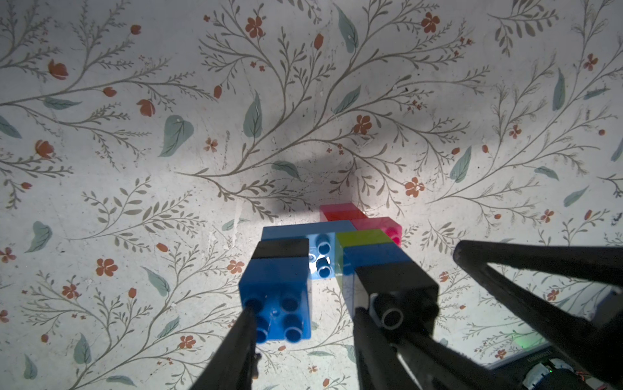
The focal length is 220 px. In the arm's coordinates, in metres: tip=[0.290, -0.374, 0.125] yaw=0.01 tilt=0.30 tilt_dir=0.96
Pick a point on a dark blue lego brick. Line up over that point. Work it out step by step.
Dark blue lego brick: at (321, 232)
Going straight down, the gripper lands at: (309, 309)
Offset right in the image ≈ 0.016 m
Offset up in the image ≈ 0.017 m
Image right, in the arm's axes = (cos(yaw), sin(yaw)) = (cos(0.01), sin(0.01)) = (1.000, 0.010)
Image up, in the arm's axes = (-sin(yaw), cos(yaw)) = (-0.010, 1.000)
Move = offset right × image right + offset up × image up = 0.016 × (1.000, 0.010) + 0.017 × (-0.010, 1.000) = (0.016, 0.017) m
Goal = tip + move = (0.290, -0.374) + (0.016, 0.017) = (0.306, -0.357) m
Length of the move = √(0.016² + 0.017²) = 0.023 m
Lined up before the move (within 0.02 m)? 0.023 ≥ 0.02, so no
